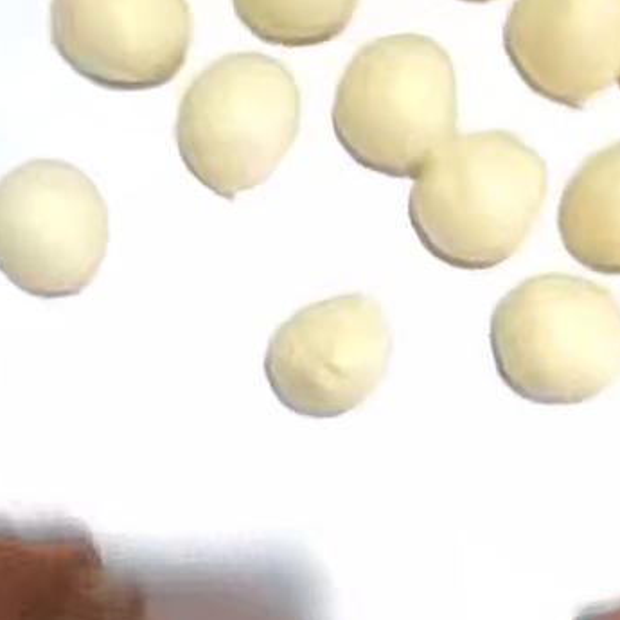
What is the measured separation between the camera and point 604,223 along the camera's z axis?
1.559 feet

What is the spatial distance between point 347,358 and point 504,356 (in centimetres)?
7.1

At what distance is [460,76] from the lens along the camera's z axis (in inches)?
19.41

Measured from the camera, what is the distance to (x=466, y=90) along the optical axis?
0.494 m

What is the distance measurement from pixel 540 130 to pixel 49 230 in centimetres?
18.7

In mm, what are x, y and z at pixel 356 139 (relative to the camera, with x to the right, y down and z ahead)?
(17, -62, 476)

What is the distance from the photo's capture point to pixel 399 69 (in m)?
0.459

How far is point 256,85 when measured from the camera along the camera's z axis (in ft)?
1.504

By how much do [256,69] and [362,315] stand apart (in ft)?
0.311

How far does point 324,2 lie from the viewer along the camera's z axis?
0.459 metres

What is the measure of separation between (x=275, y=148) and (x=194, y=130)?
0.101 ft

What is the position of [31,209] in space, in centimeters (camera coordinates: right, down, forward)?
(-9.8, -3.5, 44.6)

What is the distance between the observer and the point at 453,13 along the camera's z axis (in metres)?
0.486

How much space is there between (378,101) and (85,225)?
11.3 cm

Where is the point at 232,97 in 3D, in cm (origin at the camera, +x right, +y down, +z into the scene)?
(-2.8, -7.4, 45.8)

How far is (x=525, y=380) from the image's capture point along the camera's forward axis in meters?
0.468

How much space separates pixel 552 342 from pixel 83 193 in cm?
17.5

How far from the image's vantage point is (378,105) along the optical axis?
46.6 cm

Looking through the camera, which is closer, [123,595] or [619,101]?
[123,595]
